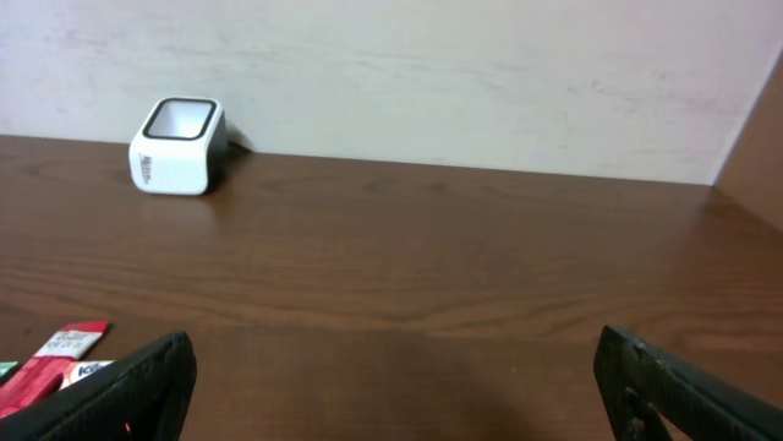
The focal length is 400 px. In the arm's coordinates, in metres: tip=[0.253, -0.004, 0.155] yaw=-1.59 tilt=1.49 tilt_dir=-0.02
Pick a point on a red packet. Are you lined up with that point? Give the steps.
Red packet: at (33, 384)
Going straight down, the gripper lands: below the picture
Error right in the picture: about -0.215 m
Error up in the picture: about 0.097 m
Picture right, in the arm's axes = (cos(yaw), sin(yaw)) = (cos(-1.59), sin(-1.59)) = (-0.019, -1.000)
Picture up, in the arm's axes = (-sin(yaw), cos(yaw)) = (1.000, -0.019)
Move = error right * picture right + error up * picture up = -0.215 * (-0.019, -1.000) + 0.097 * (1.000, -0.019) = (0.101, 0.213) m
New position = tip + move = (0.253, -0.004) + (0.101, 0.213) = (0.354, 0.209) m
Length of the move = sqrt(0.101^2 + 0.213^2) = 0.236 m
Lined up (within 0.02 m)? 0.236 >= 0.02, so no
